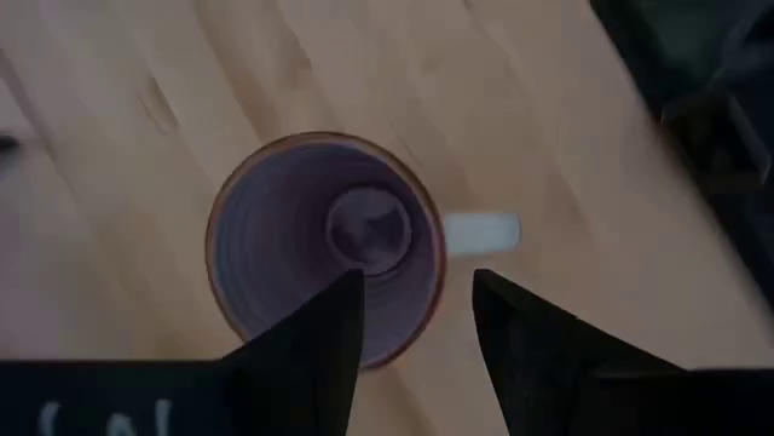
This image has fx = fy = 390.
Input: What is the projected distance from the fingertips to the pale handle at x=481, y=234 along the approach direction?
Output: Approximately 11.5cm.
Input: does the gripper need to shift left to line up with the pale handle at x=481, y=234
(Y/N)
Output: N.
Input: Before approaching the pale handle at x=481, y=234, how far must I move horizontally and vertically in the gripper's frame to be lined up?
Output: 4.3cm to the right, 2.9cm down.
